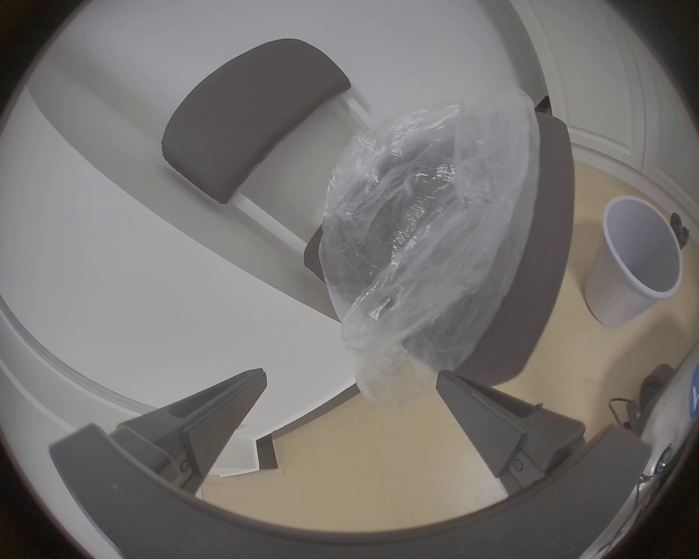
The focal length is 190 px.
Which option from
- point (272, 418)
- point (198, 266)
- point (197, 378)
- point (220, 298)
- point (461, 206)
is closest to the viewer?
point (461, 206)

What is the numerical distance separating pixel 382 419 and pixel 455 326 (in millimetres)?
568

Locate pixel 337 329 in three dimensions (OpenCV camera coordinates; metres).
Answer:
(-0.024, 0.097, 0.370)

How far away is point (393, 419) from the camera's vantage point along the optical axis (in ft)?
1.576

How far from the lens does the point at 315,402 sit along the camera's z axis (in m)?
0.554

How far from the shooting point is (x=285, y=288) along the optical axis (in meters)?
0.294

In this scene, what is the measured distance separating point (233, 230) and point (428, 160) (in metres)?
0.306

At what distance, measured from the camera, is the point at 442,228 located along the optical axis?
127mm

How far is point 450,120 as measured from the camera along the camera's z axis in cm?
19.2

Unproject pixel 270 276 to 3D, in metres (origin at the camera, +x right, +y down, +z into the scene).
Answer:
(-0.122, -0.006, 0.281)

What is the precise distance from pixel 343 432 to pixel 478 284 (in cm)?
69.9

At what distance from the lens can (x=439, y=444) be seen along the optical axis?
36.7 cm

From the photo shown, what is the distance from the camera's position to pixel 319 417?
0.634 m

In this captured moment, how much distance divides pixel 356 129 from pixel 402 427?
2.713ft

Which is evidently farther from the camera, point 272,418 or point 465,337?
point 272,418

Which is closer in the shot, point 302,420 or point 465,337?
point 465,337

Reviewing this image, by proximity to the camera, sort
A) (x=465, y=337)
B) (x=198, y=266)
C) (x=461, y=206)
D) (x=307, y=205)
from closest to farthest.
(x=465, y=337) → (x=461, y=206) → (x=198, y=266) → (x=307, y=205)

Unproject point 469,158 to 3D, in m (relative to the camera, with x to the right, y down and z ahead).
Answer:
(0.106, -0.108, 0.130)

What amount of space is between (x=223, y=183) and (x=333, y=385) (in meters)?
0.566

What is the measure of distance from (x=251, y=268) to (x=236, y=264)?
2.6cm

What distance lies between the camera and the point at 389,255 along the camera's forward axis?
15.7 cm

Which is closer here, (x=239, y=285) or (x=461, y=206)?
(x=461, y=206)

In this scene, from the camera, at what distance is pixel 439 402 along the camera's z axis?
1.415ft
